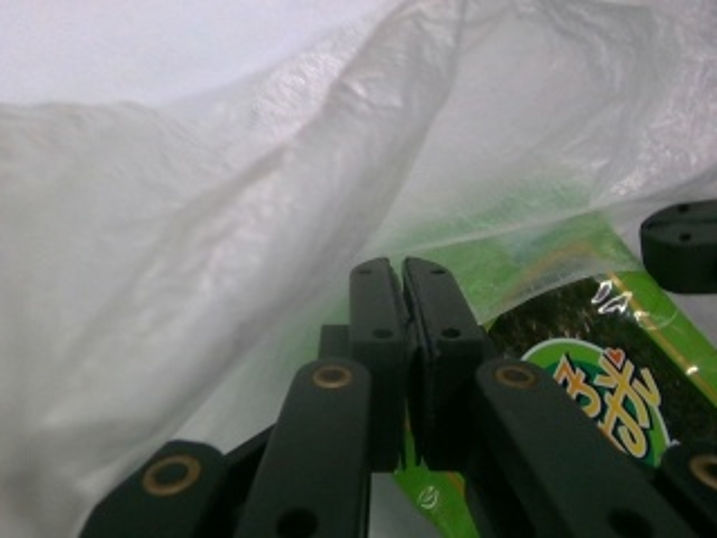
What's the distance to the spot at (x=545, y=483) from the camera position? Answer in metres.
about 0.050m

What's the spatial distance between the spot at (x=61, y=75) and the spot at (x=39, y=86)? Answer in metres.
about 0.007m

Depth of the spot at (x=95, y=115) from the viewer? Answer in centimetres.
about 14.2cm

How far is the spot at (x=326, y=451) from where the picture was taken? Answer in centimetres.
about 5.6cm

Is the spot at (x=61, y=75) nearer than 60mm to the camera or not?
no

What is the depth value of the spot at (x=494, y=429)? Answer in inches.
about 2.5in

